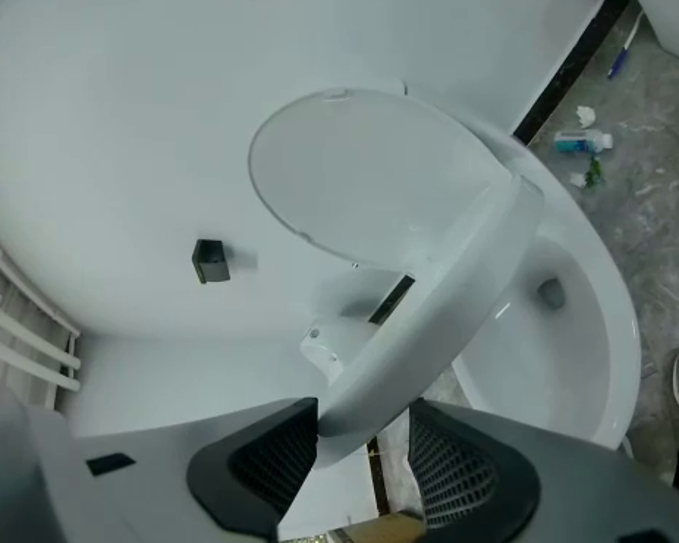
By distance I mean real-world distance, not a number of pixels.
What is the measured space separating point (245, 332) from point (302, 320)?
1.509 ft

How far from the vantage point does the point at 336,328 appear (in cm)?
111.1

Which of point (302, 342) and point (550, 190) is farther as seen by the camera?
point (302, 342)

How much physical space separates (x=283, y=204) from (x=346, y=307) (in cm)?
105.9

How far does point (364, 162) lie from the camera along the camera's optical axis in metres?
0.35

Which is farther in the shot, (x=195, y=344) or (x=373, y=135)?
(x=195, y=344)

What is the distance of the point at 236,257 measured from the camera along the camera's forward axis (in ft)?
3.10

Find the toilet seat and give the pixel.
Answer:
(442,297)

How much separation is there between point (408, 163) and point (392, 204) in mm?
87

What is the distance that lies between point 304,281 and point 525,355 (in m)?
0.98

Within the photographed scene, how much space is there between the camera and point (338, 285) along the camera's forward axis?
120.0 cm

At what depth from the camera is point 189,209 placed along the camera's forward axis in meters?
0.72

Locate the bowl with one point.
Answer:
[602,352]

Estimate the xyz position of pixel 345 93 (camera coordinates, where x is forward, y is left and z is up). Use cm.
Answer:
(26.9, -0.3, 24.9)

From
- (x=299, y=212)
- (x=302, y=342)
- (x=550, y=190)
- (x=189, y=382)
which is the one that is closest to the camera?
(x=550, y=190)

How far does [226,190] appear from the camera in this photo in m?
0.69

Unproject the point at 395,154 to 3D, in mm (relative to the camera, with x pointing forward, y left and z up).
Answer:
(331, -86, 189)

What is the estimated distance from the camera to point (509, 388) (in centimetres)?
33.5

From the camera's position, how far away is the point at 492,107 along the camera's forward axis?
0.50 metres
